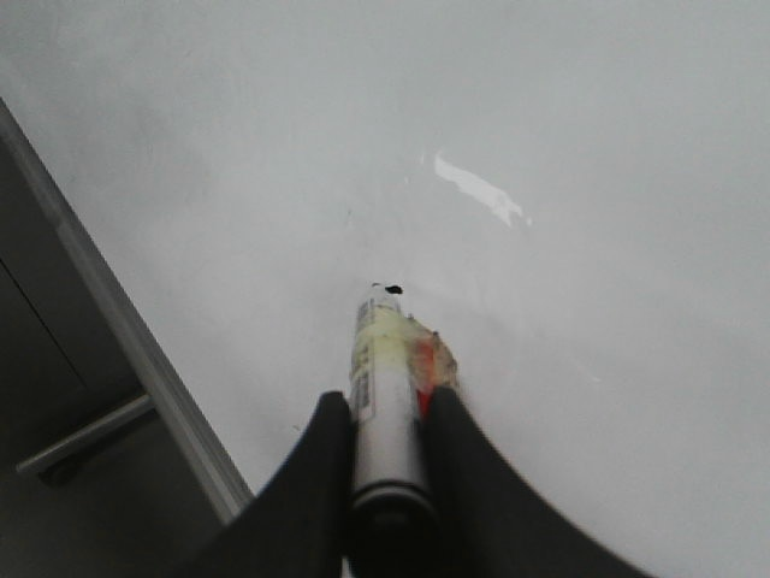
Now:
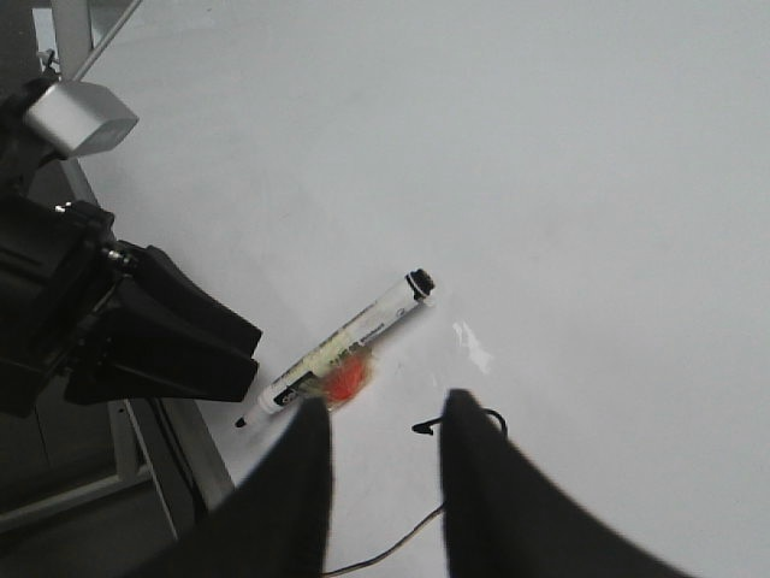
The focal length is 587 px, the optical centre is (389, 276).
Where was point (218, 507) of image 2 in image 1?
on the gripper
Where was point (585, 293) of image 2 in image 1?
[585, 43]
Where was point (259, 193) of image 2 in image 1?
[154, 33]
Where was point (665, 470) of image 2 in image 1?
[733, 272]
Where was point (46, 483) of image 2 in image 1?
[88, 407]
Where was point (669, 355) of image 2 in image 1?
[723, 102]
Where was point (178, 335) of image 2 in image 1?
moved
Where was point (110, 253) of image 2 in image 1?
moved
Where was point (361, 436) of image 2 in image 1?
[321, 308]
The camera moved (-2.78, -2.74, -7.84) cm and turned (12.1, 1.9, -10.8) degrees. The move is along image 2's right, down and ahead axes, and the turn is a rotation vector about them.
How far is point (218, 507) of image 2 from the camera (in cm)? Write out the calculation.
Same point in image 1: it moves with the camera, so can't triangulate
Depth by eye ≈ 7.6 cm
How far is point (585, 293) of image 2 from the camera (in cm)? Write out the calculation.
Same point in image 1: (585, 43)
Lens distortion: small
Without the rotation = (585, 43) rotated by (-12.1, -1.9, 10.8) degrees = (581, 214)
Disparity in y = 214 − 293 = -79 px
Pixels from centre = 214 − 276 = -62 px
Depth = (focal length × move down − pixels from centre × move ahead) ÷ disparity = (587 × (-2.74) − (-62) × (-7.84)) ÷ (-79) = (-1608.38 − 486.08) ÷ (-79) = -2094.46 ÷ (-79) = 26.5 cm
